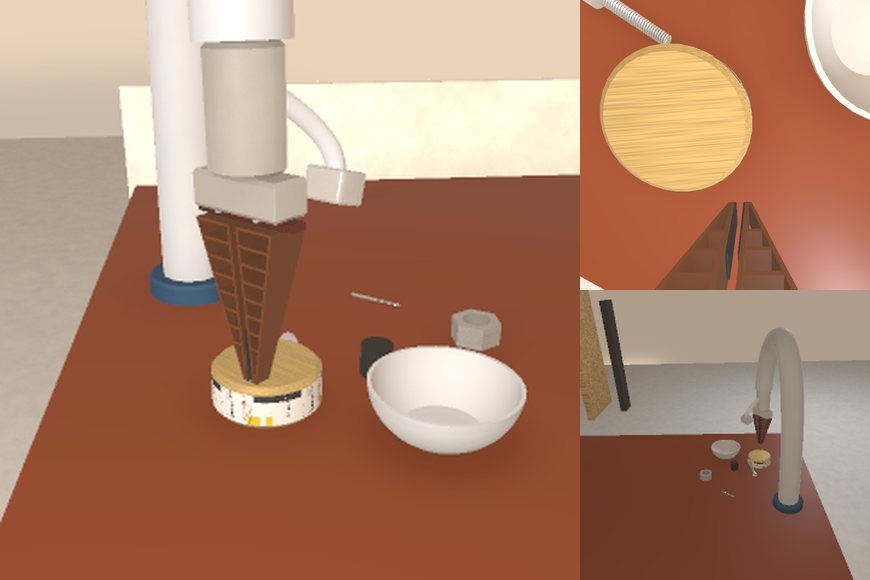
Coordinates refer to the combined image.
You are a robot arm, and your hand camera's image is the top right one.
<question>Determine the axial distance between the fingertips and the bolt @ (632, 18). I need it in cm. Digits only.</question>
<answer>3.9</answer>
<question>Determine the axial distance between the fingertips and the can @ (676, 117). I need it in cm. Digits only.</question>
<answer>1.6</answer>
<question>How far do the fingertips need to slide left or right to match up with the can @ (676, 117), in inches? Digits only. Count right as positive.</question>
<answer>-1.4</answer>
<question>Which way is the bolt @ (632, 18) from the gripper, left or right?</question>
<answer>left</answer>
